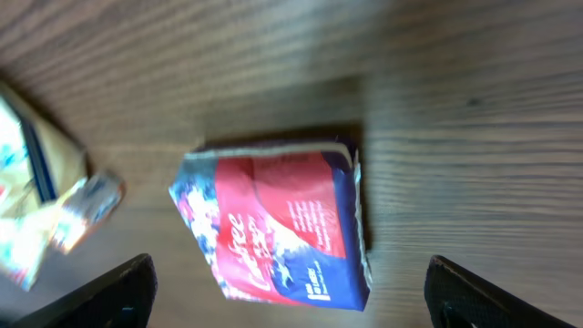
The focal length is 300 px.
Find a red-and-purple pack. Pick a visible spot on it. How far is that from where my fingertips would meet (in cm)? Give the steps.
Where the fingertips would meet: at (288, 271), depth ≈ 9.5 cm
Red-and-purple pack: at (264, 195), depth ≈ 17.0 cm
Forward = object depth − fingertip depth = 17.0 − 9.5 = 7.5 cm
Right of the fingertips ≈ -1.4 cm
Down from the fingertips ≈ -1.6 cm
Straight-line distance = √(forward² + right² + down²) = √(7.5² + (-1.4)² + (-1.6)²) = 7.8 cm
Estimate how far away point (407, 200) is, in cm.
21.2
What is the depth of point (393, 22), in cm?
15.2
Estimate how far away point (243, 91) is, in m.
0.198
